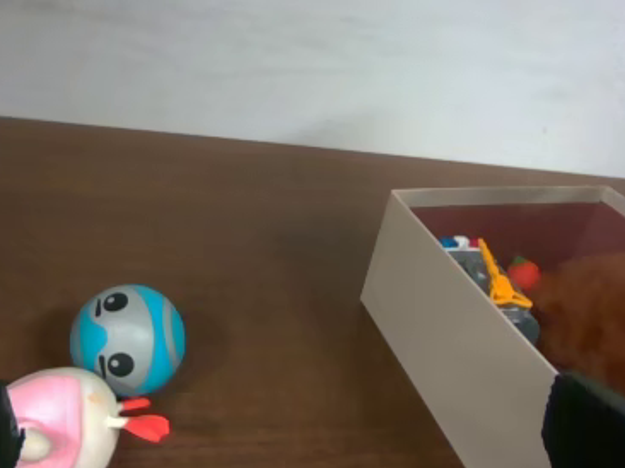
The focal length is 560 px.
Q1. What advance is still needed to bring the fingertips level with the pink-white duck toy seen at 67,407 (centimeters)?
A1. 10.2 centimeters

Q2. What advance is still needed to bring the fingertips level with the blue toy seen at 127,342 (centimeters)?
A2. 14.3 centimeters

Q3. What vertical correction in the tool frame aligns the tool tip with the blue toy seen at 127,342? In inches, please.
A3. Down 4.1 inches

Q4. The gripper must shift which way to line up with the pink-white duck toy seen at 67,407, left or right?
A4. Left

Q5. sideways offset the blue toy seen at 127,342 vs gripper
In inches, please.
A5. Left 3.0 inches

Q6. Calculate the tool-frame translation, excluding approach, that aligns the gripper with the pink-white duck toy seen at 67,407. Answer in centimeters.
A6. Left 9.2 centimeters, down 10.6 centimeters

